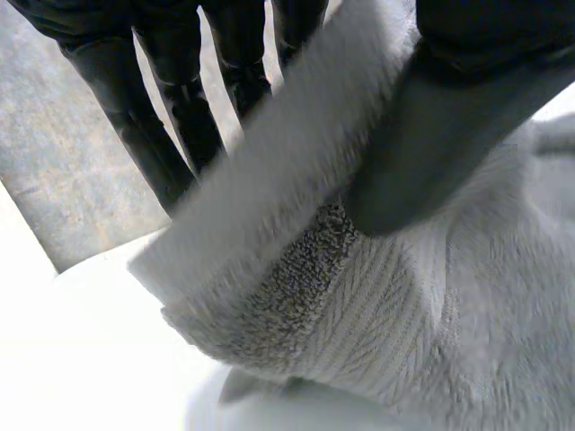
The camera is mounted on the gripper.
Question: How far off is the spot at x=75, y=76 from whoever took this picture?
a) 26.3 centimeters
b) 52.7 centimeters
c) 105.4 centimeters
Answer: b) 52.7 centimeters

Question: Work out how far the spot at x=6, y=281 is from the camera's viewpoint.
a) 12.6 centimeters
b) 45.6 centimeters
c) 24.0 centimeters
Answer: b) 45.6 centimeters

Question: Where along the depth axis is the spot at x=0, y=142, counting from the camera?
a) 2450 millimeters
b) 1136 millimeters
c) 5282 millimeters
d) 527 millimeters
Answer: d) 527 millimeters

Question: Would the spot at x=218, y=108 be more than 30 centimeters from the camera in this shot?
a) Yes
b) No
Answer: a) Yes

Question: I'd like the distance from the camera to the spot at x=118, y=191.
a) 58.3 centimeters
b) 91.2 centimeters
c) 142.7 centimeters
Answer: a) 58.3 centimeters

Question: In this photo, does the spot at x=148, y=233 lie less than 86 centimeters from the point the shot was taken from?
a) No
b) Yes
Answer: b) Yes

